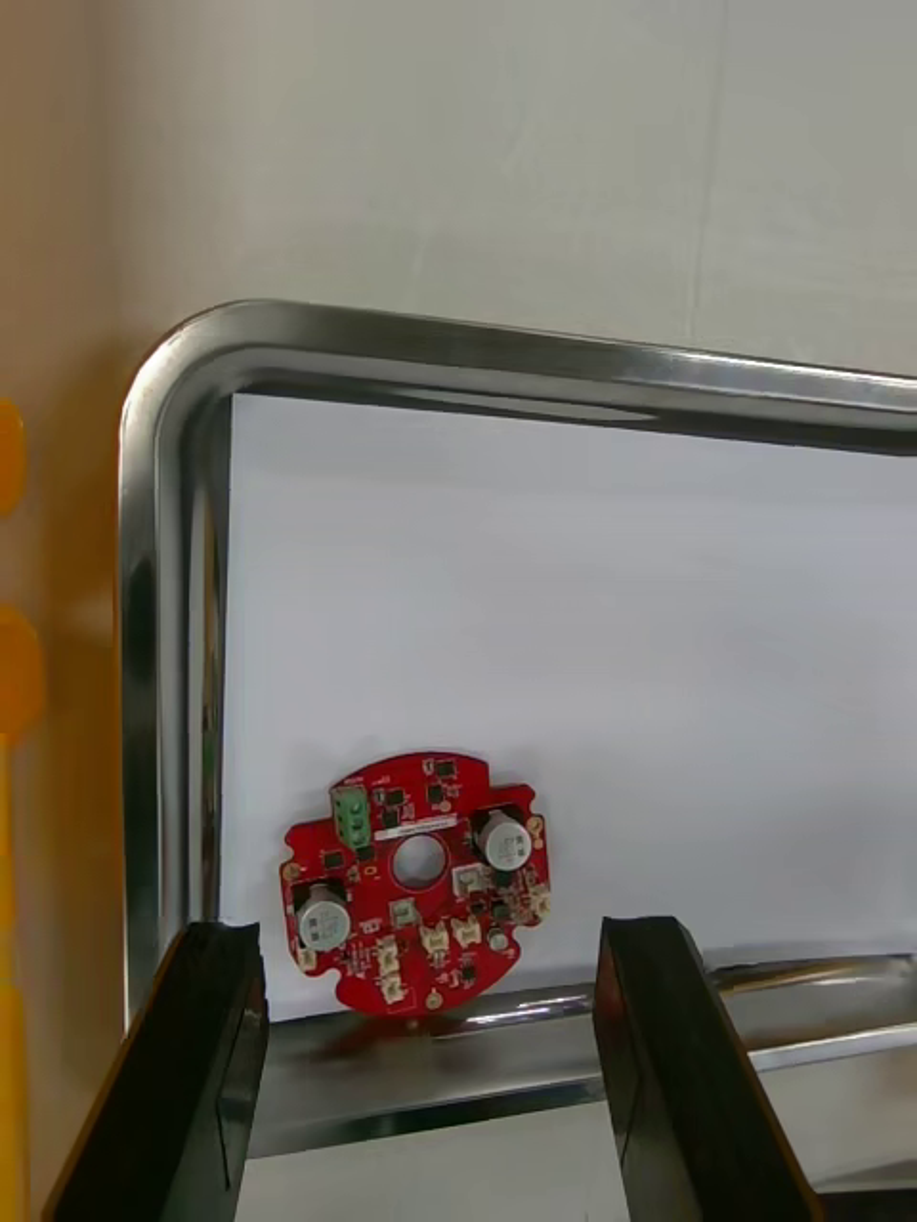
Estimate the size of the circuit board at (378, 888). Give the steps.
Real size ~ 9.0 cm
Endpoints: (284, 898), (546, 871)
Apparent size = sqrt((546 - 284)**2 + (898 - 871)**2) = 263 px
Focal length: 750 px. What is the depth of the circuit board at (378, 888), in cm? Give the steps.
Distance from the camera = focal length * real size / apparent size = 750 * 9.0 / 263 = 25.7 cm
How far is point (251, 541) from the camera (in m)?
0.224
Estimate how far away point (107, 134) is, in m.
0.198
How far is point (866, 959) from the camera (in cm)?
32.1
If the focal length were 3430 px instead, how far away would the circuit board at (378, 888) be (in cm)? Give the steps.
Distance from the camera = focal length * real size / apparent size = 3430 * 9.0 / 263 = 117.4 cm
